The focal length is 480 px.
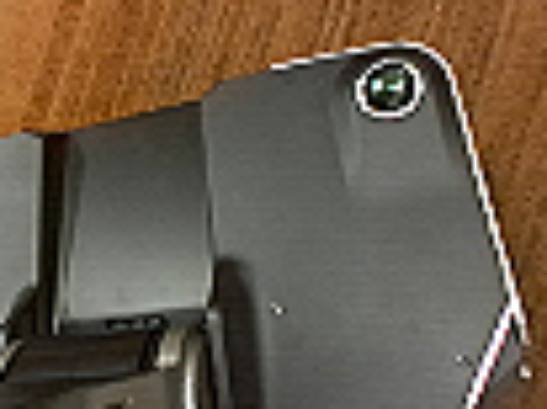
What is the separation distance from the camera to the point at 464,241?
0.408 meters

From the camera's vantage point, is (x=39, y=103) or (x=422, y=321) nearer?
(x=422, y=321)

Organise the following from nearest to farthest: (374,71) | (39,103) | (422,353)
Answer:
(422,353) < (374,71) < (39,103)

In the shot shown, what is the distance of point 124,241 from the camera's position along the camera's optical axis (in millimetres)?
488

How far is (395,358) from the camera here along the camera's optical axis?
0.391 meters

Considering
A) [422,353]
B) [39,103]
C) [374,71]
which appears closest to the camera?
[422,353]

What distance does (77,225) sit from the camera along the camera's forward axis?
51.0 centimetres

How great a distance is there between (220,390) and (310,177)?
197 mm

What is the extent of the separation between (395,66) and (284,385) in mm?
289

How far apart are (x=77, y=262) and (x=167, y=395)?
0.800ft

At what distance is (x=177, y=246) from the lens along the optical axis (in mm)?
466

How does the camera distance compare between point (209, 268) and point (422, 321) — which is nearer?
point (422, 321)

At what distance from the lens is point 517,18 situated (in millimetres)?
697

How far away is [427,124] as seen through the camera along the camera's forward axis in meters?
0.431

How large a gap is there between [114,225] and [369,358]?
0.284 meters

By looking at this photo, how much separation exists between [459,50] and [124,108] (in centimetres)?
51.0

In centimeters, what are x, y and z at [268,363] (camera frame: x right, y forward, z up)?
(-0.5, 39.7, -13.2)

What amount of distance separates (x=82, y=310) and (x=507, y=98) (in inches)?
23.68

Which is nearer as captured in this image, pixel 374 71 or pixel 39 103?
pixel 374 71

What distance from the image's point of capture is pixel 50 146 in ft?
1.692

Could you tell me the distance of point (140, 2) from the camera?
79.4 centimetres

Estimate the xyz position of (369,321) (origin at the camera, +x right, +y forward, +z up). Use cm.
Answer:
(7.6, 40.0, -9.5)

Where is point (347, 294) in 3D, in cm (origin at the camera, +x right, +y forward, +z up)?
(6.0, 40.7, -7.5)
